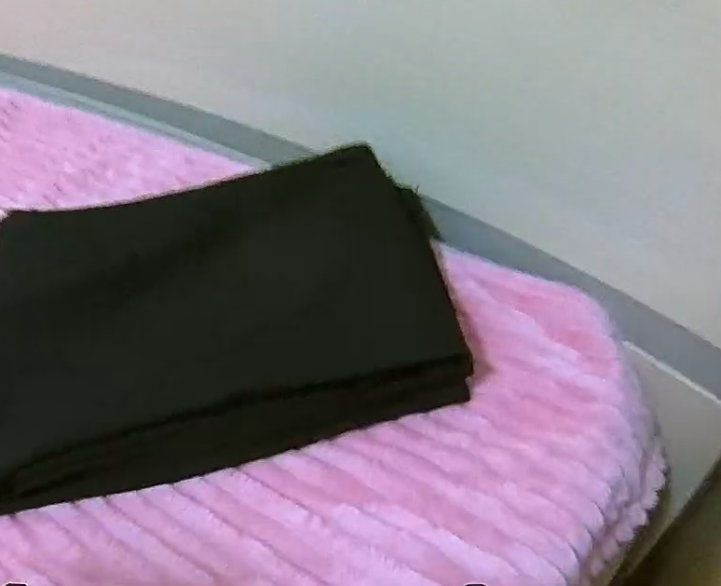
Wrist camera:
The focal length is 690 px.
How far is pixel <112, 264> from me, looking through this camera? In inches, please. ~21.1in
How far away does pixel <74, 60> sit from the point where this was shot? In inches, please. ~30.8in
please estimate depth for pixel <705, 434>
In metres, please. ~0.485m
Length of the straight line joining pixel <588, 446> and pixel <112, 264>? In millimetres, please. ~380mm
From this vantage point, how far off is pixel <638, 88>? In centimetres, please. ~39.4cm
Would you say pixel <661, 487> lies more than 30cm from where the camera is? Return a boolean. true
